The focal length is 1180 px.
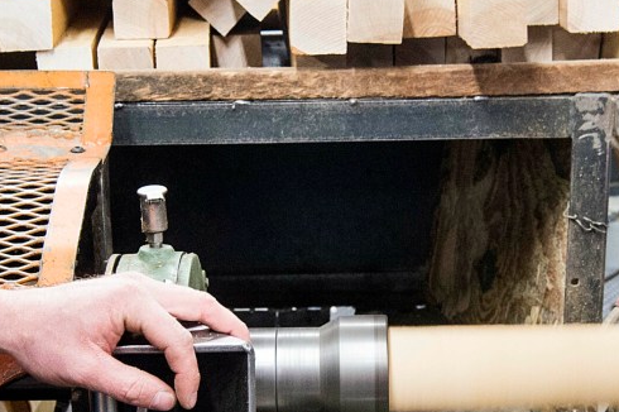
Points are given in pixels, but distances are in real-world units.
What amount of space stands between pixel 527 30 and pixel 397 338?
99 cm

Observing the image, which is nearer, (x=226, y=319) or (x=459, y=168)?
(x=226, y=319)

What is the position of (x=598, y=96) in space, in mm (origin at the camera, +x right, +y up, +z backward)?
(531, 200, -2222)

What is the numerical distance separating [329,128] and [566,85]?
1.46ft

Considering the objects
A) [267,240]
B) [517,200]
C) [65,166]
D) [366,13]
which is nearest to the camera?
[65,166]

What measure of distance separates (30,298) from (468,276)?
1905mm

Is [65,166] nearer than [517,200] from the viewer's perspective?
Yes

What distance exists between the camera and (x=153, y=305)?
124cm

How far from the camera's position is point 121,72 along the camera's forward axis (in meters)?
2.17

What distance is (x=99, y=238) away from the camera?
2138 millimetres

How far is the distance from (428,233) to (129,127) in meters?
1.31

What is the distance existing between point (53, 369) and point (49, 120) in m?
0.77

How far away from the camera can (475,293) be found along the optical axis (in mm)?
2991

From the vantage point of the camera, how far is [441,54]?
225 centimetres

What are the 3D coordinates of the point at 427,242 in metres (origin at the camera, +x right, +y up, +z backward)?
(0.33, -0.10, -3.29)

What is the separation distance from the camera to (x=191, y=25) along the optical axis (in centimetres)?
227

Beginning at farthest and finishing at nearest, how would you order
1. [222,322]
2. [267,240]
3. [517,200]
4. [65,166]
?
[267,240] > [517,200] > [65,166] > [222,322]

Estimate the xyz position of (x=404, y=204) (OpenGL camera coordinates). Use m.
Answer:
(0.26, 0.00, -3.26)

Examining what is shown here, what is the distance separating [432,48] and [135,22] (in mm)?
556

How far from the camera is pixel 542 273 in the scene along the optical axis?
2.53 meters

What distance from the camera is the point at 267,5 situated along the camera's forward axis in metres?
2.14

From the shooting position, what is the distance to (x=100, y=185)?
2.03 metres
